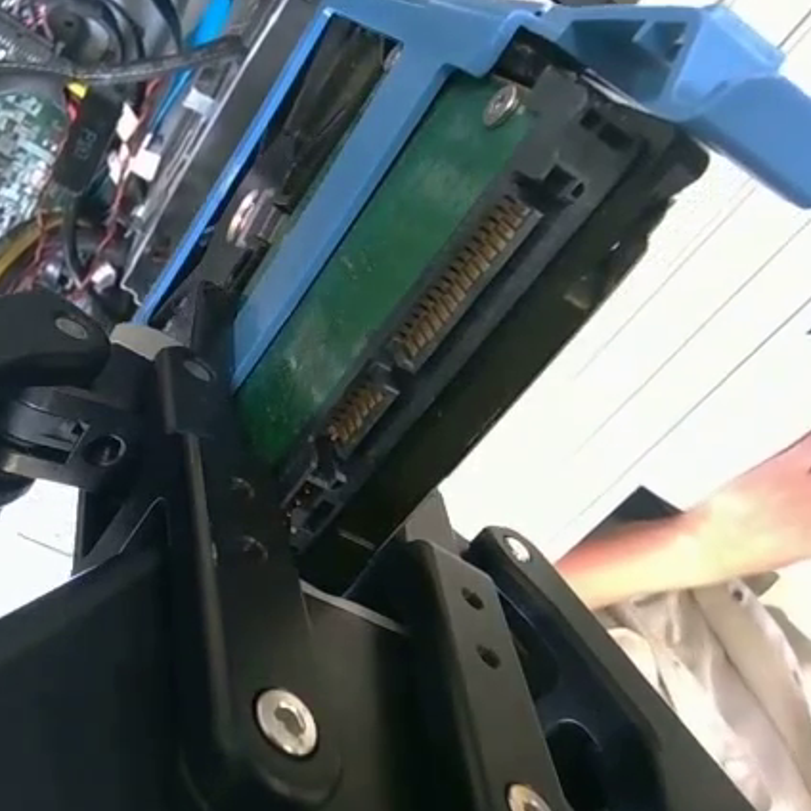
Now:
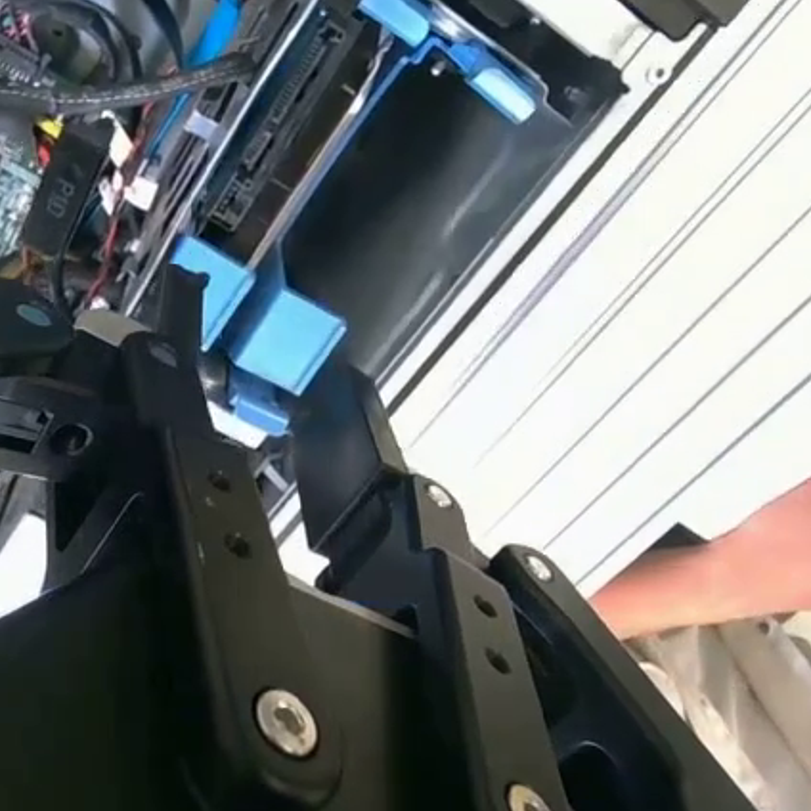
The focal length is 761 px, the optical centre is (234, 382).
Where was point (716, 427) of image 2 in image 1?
[675, 390]
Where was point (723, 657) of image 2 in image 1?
[698, 622]
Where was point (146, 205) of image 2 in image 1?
[149, 176]
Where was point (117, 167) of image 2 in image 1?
[123, 141]
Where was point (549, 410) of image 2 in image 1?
hidden
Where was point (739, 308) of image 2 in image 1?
[693, 278]
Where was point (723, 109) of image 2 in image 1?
hidden
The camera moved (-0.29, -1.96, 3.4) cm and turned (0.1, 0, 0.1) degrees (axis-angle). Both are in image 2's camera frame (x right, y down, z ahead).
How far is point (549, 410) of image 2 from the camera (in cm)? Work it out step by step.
In image 1: hidden, so can't triangulate
Depth by eye ~ 40.0 cm
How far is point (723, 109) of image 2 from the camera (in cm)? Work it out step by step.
In image 1: hidden, so can't triangulate
Depth by eye ~ 32.2 cm
